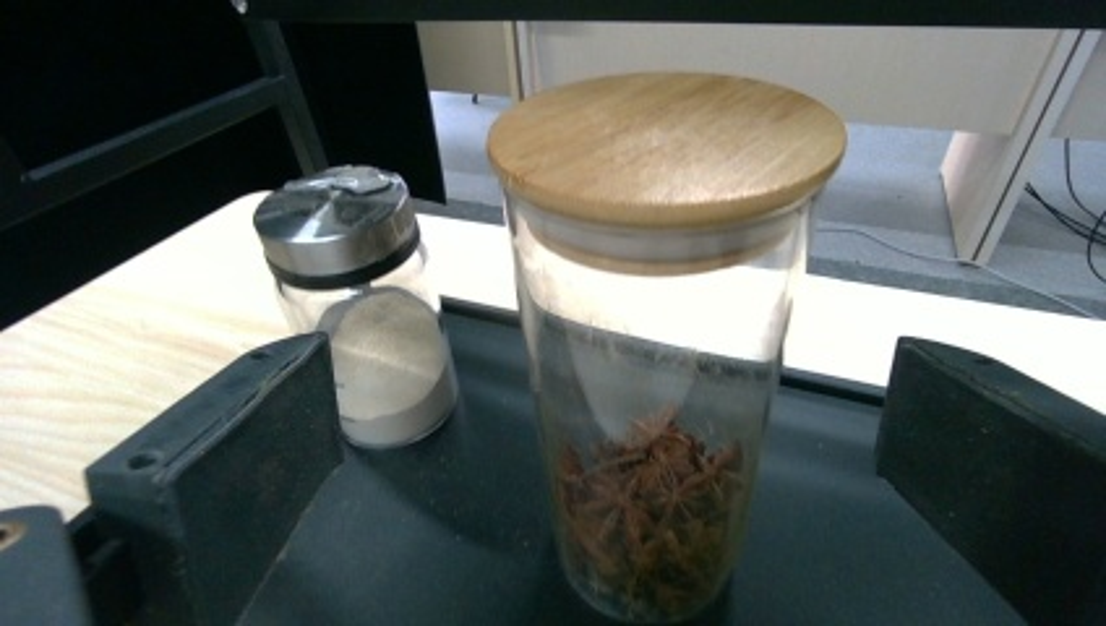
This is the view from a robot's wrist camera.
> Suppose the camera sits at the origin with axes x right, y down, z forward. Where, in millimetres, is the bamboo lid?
(16, -29, 102)
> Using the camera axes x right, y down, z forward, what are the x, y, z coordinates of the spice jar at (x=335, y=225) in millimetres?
(-73, -29, 190)
